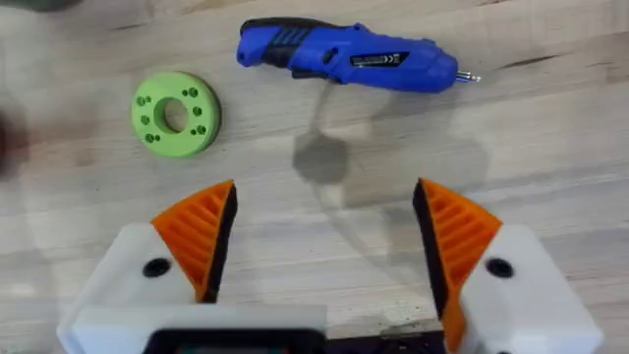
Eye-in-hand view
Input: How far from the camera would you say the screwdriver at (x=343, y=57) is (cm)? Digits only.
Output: 32.1
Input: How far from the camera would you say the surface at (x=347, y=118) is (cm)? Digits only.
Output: 37.1
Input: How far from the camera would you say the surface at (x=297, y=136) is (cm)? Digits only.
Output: 38.0
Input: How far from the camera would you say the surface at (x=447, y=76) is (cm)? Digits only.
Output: 31.5
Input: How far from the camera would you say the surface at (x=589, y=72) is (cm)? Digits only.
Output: 34.0
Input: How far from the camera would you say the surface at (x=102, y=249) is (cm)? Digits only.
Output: 43.1
